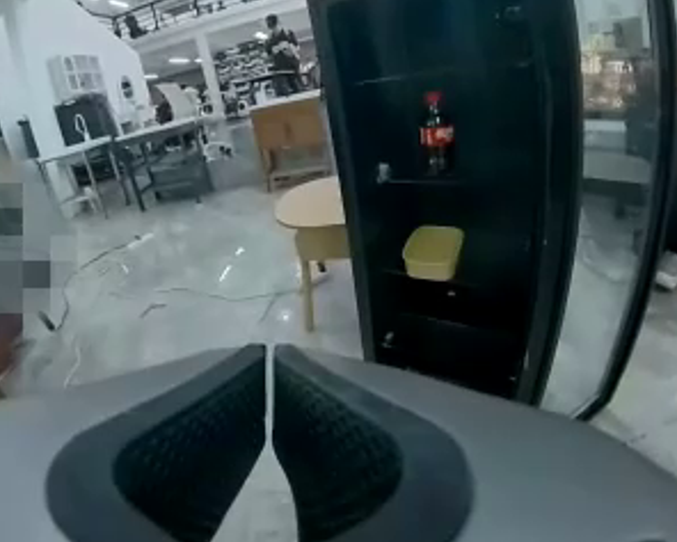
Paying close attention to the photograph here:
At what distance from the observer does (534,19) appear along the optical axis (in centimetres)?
33.4

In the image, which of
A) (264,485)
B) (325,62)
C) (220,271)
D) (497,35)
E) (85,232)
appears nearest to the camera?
(497,35)

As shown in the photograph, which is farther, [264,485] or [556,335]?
[264,485]

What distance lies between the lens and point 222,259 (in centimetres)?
195.5

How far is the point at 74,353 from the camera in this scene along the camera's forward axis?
1.310 m

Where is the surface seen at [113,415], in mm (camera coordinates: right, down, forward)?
(-46, 33, 64)

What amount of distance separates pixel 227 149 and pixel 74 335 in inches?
93.77

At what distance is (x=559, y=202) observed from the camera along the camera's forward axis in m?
0.428

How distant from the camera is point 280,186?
2976 mm

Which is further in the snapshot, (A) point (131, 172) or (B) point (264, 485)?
(A) point (131, 172)

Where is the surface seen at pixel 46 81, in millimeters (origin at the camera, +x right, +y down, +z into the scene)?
(-3317, -2038, 2678)

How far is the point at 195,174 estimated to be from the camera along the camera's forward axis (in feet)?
10.118

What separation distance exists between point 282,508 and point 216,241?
172.8 centimetres

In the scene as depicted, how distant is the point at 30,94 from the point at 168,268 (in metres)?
3.042

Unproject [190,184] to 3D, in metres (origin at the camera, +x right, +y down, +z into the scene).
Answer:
(-1.435, -0.817, 3.095)

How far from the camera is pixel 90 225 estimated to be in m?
2.841

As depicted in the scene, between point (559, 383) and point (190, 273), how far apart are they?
5.738 feet

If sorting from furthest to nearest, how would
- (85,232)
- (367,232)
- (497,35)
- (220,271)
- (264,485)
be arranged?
(85,232), (220,271), (264,485), (367,232), (497,35)

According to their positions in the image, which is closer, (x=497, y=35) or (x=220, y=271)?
(x=497, y=35)

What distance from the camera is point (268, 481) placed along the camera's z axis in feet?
2.856

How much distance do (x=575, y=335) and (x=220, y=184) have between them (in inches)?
120.01

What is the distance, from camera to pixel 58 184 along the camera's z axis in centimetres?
301.5

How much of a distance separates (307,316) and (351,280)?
1.110 feet
